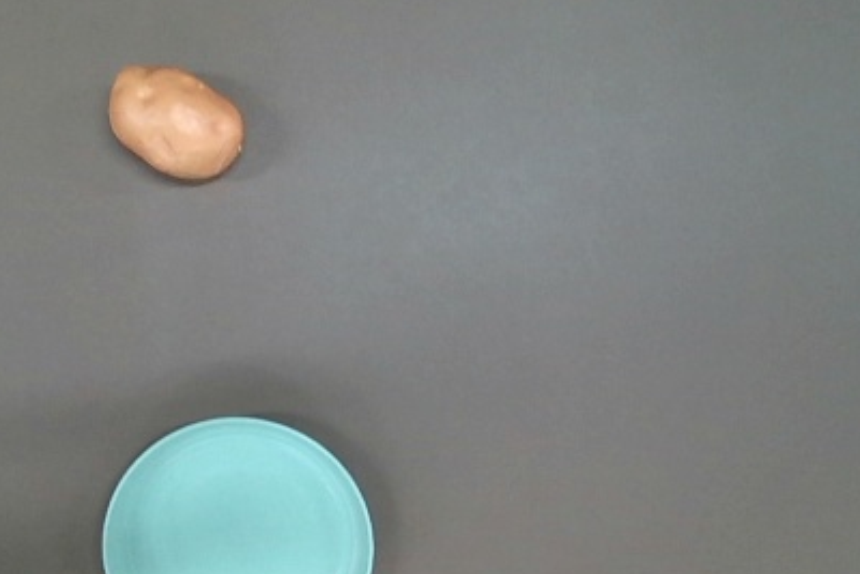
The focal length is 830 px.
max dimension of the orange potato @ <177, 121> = 9.4 centimeters
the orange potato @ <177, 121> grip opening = 6.5 centimeters
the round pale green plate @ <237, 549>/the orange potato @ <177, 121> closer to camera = the orange potato
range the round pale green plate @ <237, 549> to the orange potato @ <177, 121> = 31.0 centimeters
